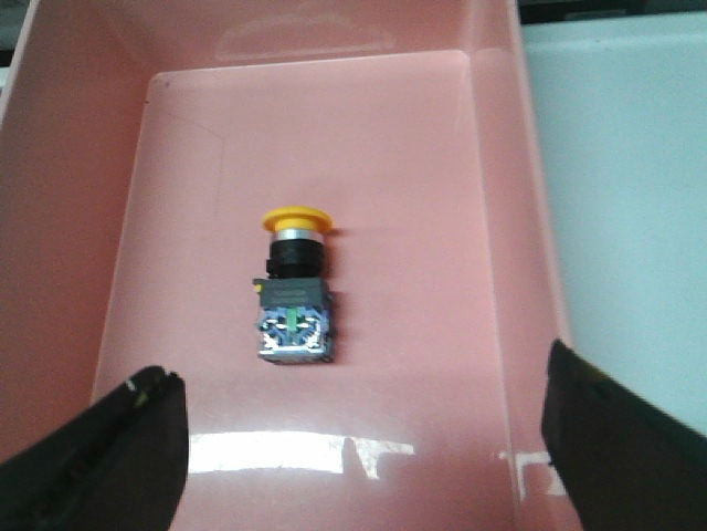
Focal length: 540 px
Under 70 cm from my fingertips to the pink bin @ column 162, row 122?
Yes.
